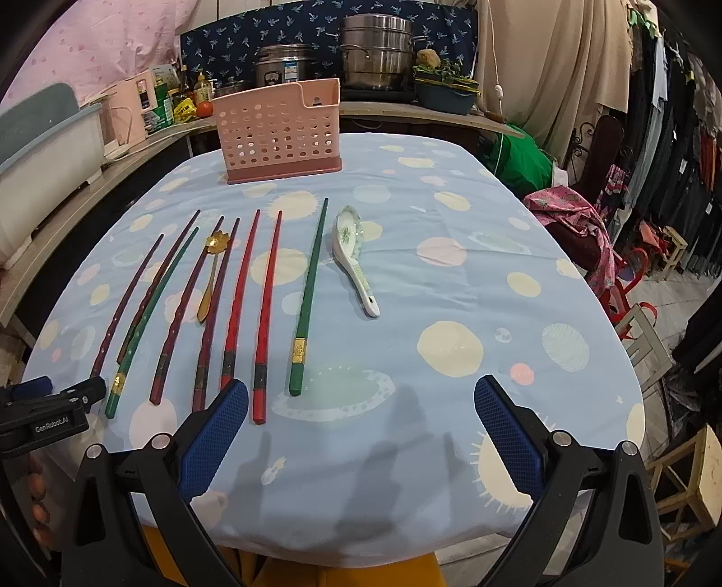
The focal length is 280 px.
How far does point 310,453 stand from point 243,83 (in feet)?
4.59

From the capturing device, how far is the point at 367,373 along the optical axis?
0.576ft

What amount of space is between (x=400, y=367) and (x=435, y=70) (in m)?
0.95

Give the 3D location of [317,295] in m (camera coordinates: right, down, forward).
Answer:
(-0.036, -0.006, 0.220)

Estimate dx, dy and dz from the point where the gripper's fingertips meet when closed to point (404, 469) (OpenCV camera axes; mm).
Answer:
(22, 55, 5)

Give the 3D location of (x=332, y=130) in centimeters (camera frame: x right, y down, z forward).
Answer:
(-4.4, -24.8, 34.6)

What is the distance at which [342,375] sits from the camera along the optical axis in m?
0.17

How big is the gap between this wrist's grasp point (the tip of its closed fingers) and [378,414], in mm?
41

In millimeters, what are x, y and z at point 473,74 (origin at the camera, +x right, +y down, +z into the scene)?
(508, -1050, 886)

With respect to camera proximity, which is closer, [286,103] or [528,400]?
[528,400]

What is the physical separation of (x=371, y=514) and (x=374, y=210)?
0.29 m

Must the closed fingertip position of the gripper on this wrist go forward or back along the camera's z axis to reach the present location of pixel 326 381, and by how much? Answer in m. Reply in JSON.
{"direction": "forward", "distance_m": 0.042}

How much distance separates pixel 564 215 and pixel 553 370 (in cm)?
102.1

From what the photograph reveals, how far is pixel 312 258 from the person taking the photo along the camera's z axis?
248mm

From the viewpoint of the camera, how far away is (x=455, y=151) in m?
0.51

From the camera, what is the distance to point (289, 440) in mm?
144

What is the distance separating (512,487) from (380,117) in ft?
3.01

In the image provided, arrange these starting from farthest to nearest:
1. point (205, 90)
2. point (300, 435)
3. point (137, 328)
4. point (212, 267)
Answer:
point (205, 90)
point (212, 267)
point (137, 328)
point (300, 435)

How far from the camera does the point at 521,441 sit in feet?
0.23

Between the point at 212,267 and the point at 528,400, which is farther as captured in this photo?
the point at 212,267

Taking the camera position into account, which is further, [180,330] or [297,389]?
[180,330]

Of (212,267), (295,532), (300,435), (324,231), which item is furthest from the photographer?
(324,231)

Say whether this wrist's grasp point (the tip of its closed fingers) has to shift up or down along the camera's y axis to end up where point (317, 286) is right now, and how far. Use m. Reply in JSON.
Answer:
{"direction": "up", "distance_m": 0.050}

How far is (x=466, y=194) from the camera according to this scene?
1.144 feet

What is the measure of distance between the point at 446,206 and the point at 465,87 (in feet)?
2.39

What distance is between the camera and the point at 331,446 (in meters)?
0.14

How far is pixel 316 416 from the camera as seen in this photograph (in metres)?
0.15
